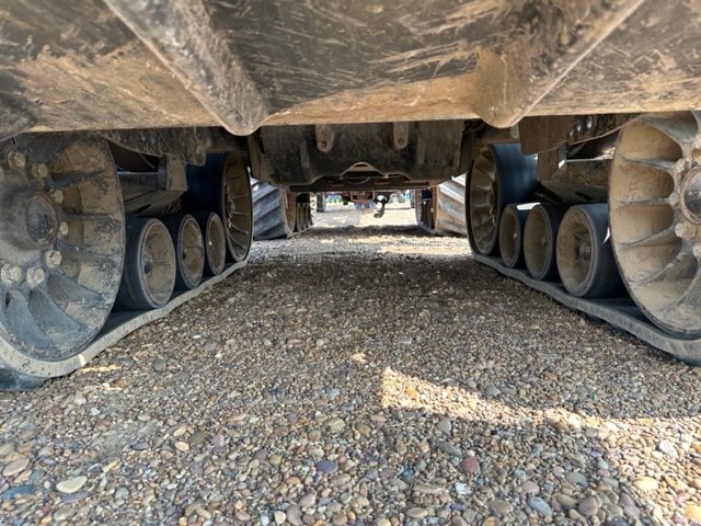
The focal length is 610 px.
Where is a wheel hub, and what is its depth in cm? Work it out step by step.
Pixel: (42, 219)
Edges: (37, 193), (45, 244)
Apparent span = sqrt((45 - 37)**2 + (244 - 193)**2) = 52 px
Actual span ~ 19.0 cm
Distance = focal length * actual span / apparent span = 610 * 19.0 / 52 = 222.9 cm
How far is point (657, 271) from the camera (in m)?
2.380
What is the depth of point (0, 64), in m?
1.611
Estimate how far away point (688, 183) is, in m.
2.178
